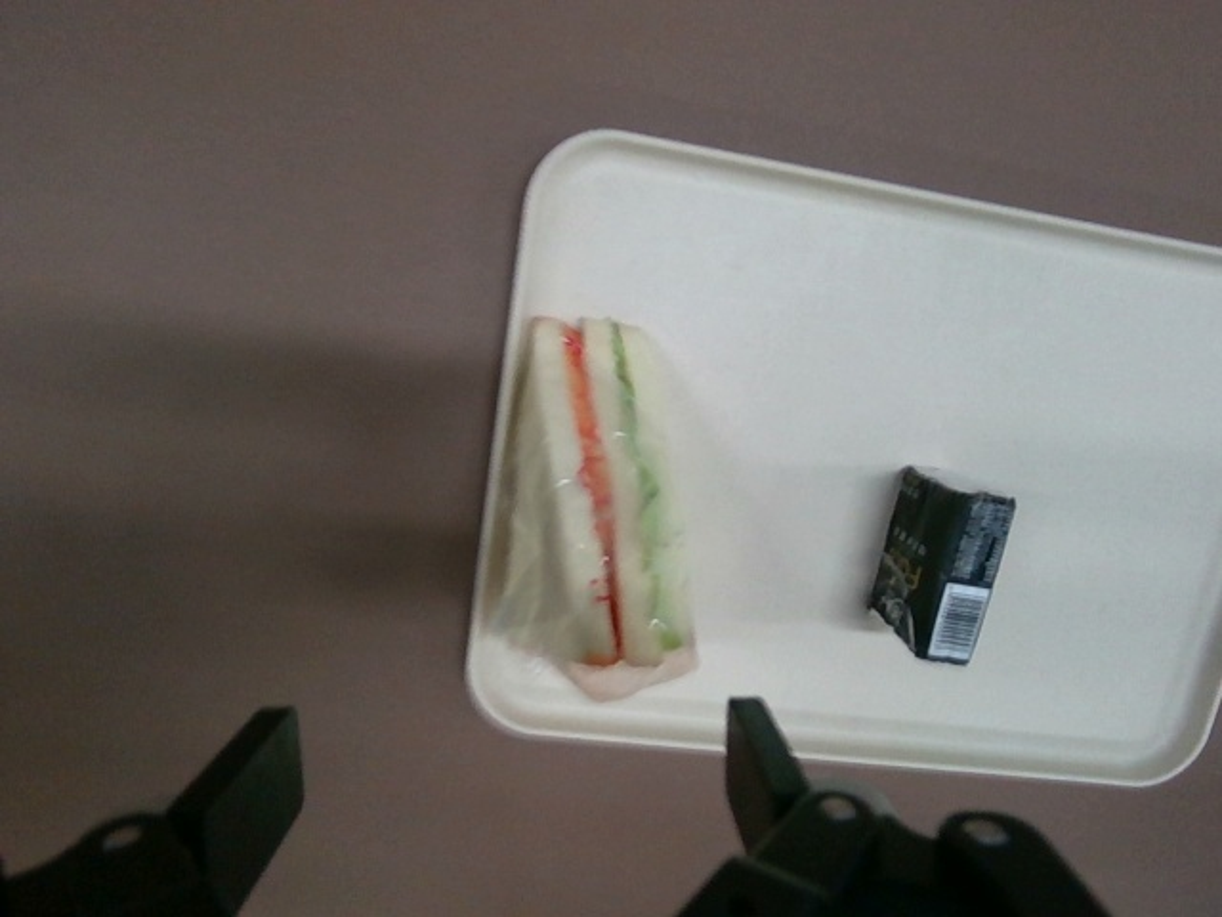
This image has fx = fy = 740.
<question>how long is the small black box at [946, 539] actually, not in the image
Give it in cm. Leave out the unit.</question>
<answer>7.3</answer>
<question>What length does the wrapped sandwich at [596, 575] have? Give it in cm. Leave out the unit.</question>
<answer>15.5</answer>
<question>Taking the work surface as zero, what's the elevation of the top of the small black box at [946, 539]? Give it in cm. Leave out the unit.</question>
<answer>5.8</answer>
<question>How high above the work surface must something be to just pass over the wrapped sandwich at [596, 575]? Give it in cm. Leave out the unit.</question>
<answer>8.5</answer>
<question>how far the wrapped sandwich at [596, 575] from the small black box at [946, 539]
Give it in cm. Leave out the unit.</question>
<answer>14.5</answer>
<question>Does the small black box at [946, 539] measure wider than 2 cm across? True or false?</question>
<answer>True.</answer>
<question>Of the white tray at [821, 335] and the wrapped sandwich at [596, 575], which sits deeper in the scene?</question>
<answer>white tray</answer>
